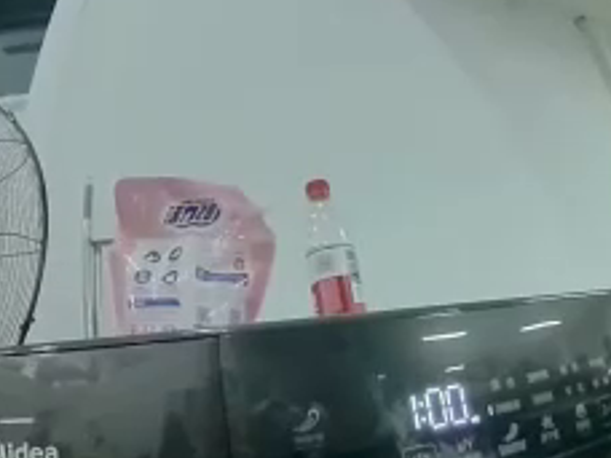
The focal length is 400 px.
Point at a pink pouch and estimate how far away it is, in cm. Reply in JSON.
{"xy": [188, 258], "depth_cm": 47.8}
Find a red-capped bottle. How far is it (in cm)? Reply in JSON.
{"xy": [330, 253], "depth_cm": 47.4}
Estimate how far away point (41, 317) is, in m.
0.800
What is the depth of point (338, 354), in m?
0.189
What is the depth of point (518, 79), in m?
1.408
